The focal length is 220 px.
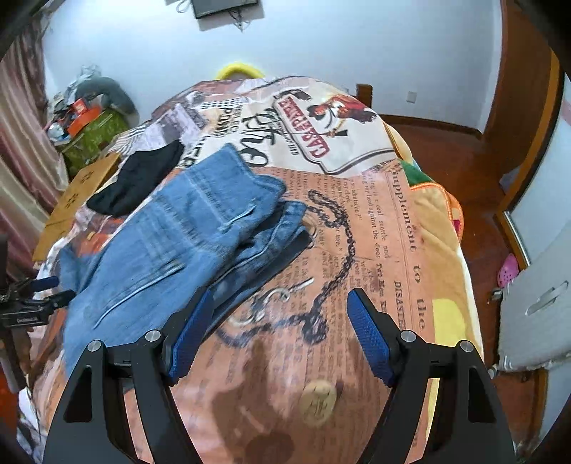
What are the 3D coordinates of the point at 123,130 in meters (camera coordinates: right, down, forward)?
(-1.252, -0.854, 1.287)

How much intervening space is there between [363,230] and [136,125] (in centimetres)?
194.2

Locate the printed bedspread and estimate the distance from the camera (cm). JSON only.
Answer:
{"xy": [375, 221], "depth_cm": 28.5}

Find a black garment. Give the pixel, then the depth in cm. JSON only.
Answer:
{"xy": [139, 182], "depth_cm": 44.5}

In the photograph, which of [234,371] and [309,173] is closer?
[234,371]

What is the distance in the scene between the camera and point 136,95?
1158 millimetres

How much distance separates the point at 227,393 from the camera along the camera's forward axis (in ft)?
0.46

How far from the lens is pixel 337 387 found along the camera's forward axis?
0.15m

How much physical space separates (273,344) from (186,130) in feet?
2.07

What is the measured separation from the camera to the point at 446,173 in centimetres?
108.6

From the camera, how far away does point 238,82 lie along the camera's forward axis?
0.62 metres

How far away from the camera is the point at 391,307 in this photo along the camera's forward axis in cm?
21.4

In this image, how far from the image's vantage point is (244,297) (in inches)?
8.04

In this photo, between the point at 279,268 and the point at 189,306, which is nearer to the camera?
the point at 189,306

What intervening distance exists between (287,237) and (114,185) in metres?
0.51

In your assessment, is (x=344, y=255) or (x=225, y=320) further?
(x=344, y=255)

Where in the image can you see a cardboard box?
(79, 200)

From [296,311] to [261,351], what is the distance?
5.0 cm

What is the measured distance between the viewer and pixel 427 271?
0.756 feet

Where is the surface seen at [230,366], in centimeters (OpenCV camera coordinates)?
(-4.1, 10.9, 15.9)
